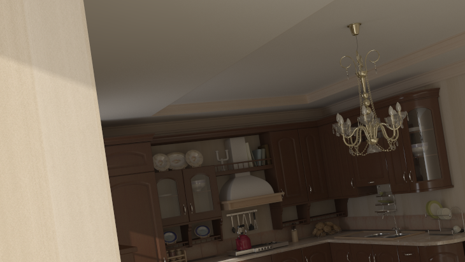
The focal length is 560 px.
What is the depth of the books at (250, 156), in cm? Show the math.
Edges: (247, 142), (251, 167)
Real size ≈ 30.8 cm
Size in pixels = √((251 - 247)² + (167 - 142)²) = 25 px
Distance from the camera = focal length × real size / size in pixels = 560 × 30.8 / 25 = 689.9 cm
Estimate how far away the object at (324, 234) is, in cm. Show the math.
Edges: (313, 230), (339, 232)
Real size ≈ 34.6 cm
Size in pixels = √((339 - 313)² + (232 - 230)²) = 26 px
Distance from the camera = focal length × real size / size in pixels = 560 × 34.6 / 26 = 745.2 cm
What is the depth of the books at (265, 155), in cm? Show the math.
Edges: (264, 144), (266, 165)
Real size ≈ 26.6 cm
Size in pixels = √((266 - 264)² + (165 - 144)²) = 21 px
Distance from the camera = focal length × real size / size in pixels = 560 × 26.6 / 21 = 709.3 cm
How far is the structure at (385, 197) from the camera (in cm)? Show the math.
Edges: (385, 184), (385, 214)
Real size ≈ 35.3 cm
Size in pixels = 214 - 184 = 30 px
Distance from the camera = focal length × real size / size in pixels = 560 × 35.3 / 30 = 658.9 cm
